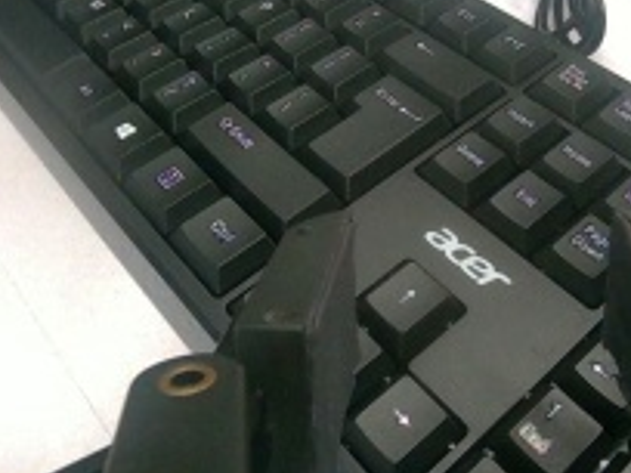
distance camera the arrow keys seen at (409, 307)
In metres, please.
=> 0.141
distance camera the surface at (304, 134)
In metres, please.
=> 0.180
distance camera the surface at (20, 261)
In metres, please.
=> 0.192
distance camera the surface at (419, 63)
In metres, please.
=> 0.186
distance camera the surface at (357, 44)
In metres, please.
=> 0.199
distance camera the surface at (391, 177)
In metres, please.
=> 0.168
